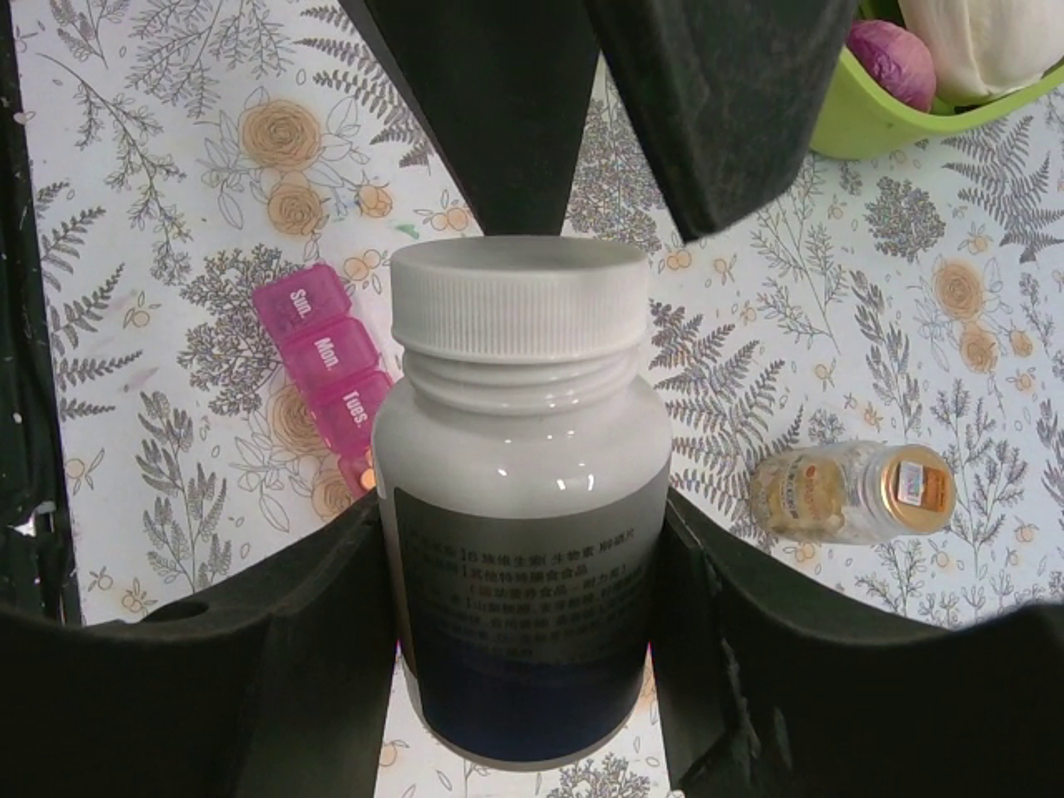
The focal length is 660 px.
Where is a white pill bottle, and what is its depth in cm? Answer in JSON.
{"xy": [522, 441], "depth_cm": 9.1}
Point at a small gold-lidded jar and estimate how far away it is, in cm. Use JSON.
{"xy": [858, 491], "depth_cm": 28.9}
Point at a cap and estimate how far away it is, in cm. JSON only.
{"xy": [496, 298], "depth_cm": 8.3}
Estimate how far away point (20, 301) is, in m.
0.293
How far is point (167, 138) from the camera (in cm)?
31.9
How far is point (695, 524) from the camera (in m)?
0.113
